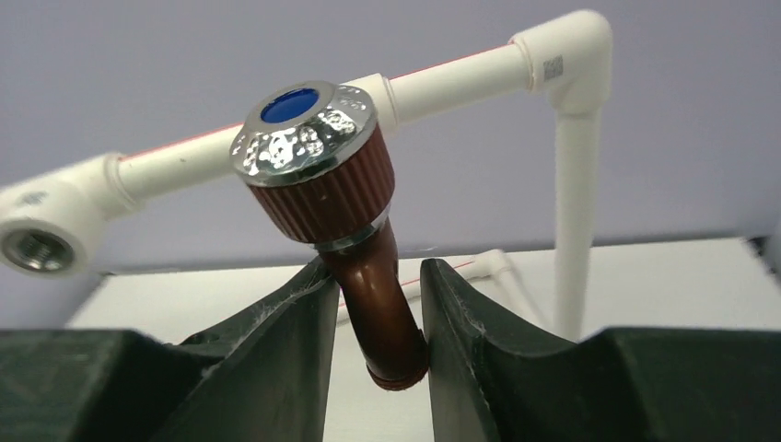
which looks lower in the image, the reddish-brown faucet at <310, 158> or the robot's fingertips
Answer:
the robot's fingertips
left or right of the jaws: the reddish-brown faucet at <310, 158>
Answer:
left
